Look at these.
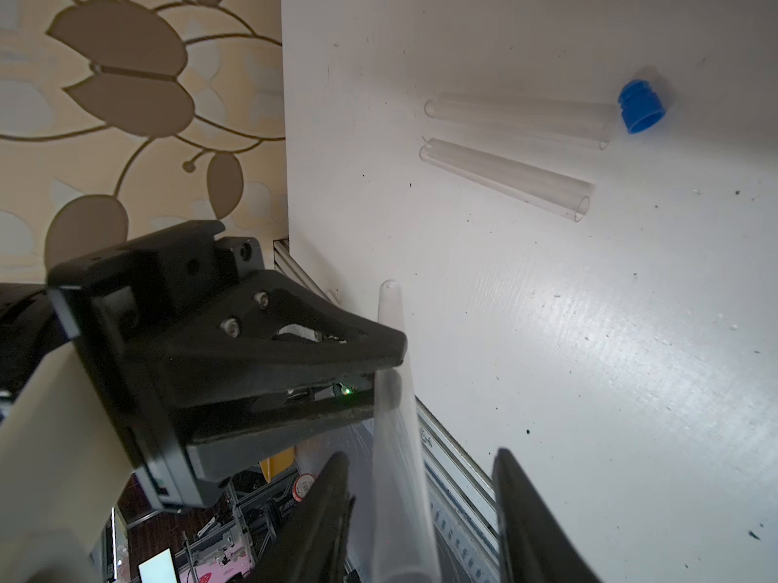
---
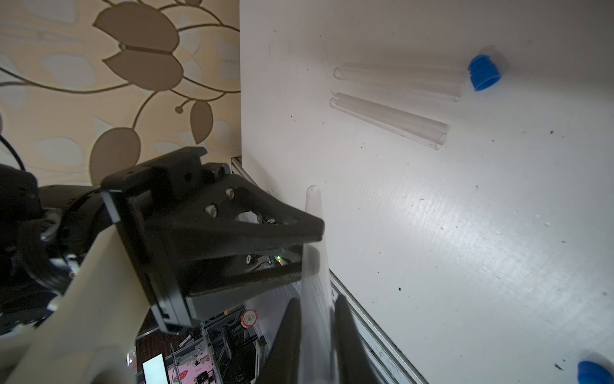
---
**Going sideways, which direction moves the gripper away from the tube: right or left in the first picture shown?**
left

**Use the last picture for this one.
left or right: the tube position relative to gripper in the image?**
right

